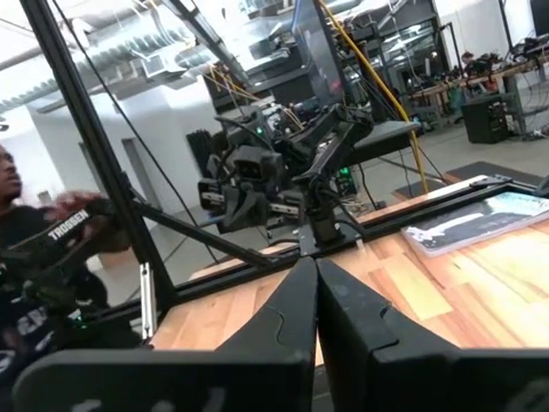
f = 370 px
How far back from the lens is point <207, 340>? 588 millimetres
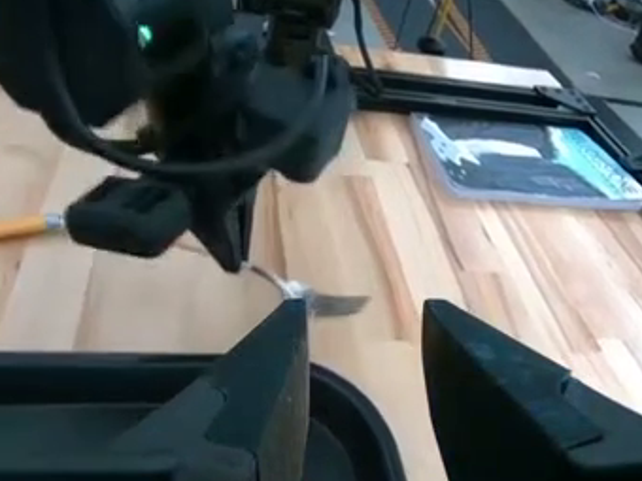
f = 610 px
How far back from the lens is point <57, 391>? 340 millimetres
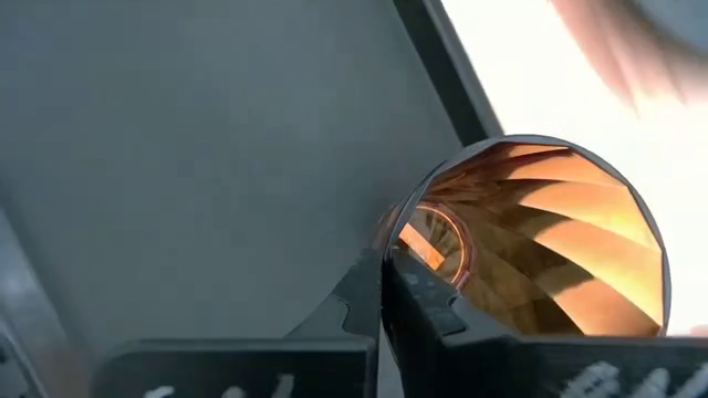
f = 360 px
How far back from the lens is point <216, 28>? 245 millimetres
